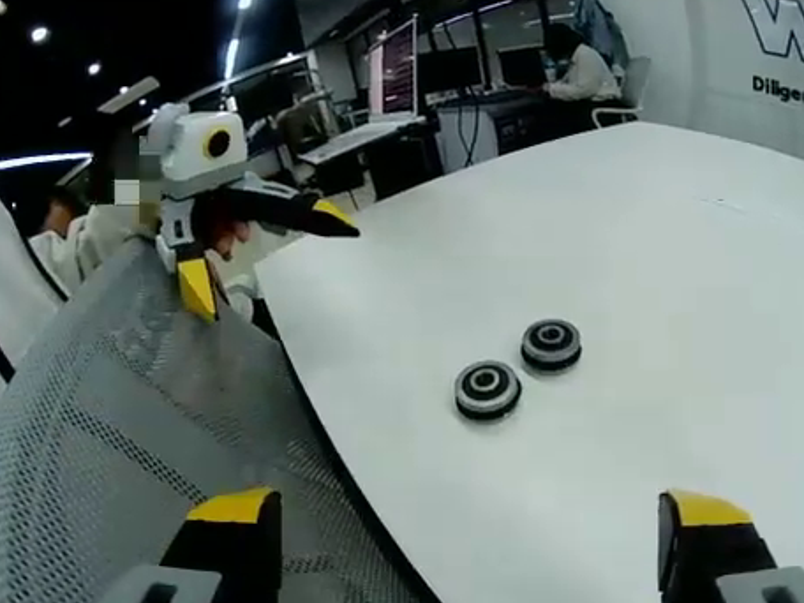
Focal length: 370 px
**The small metal wheel near (487, 390): how wide (m)? No need to be exact. Reply in plain English.**
Around 0.04 m, I'd say.

**How far off is the small metal wheel near (487, 390) from whoever took this picture (m)? No need to be exact. Reply in plain English.**
Roughly 0.23 m from the viewpoint.

